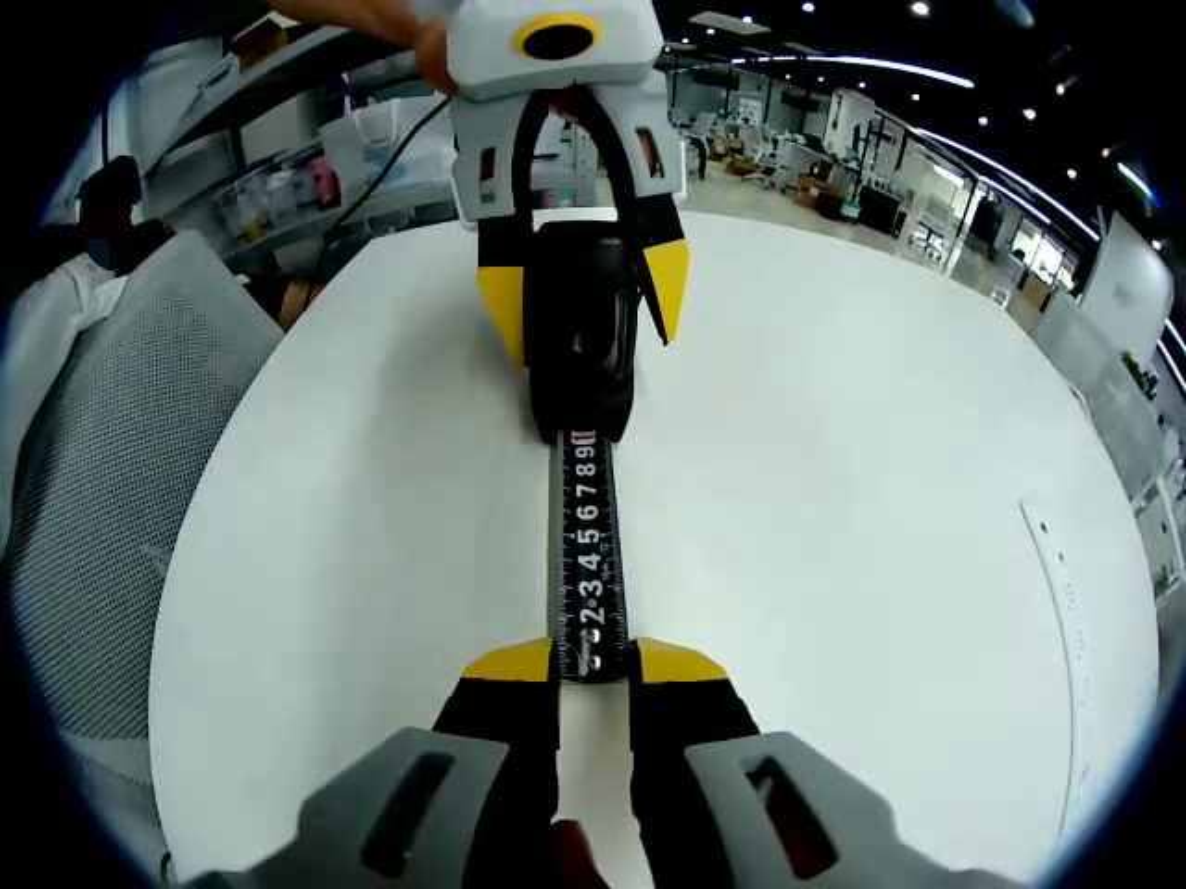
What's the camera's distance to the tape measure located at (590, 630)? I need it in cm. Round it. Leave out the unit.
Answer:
12
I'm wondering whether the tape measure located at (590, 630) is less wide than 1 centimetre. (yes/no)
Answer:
No
